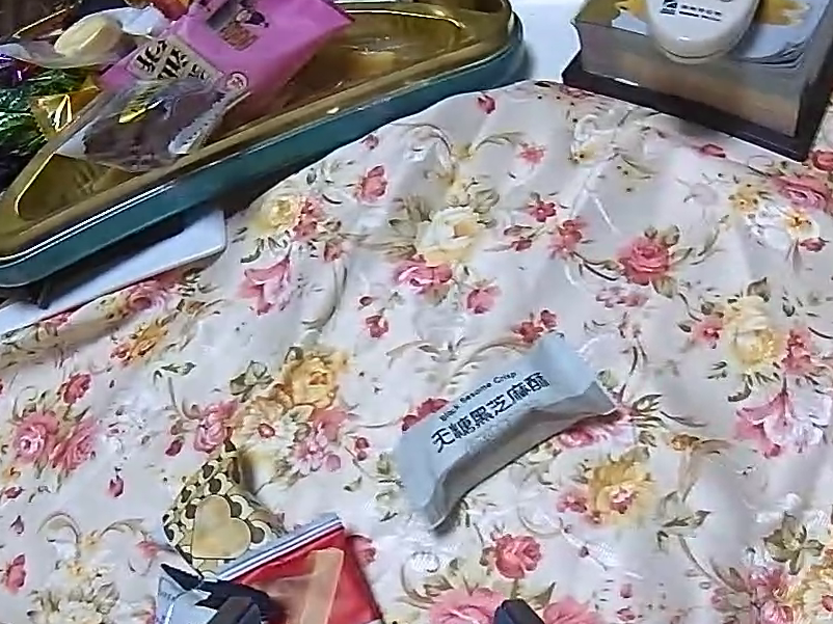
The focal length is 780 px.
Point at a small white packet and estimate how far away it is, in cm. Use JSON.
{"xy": [551, 389], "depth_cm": 26.5}
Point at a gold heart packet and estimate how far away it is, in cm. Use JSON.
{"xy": [210, 521], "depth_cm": 27.9}
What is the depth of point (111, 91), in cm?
33.9
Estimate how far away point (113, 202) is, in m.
0.330
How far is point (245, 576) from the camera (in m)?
0.267
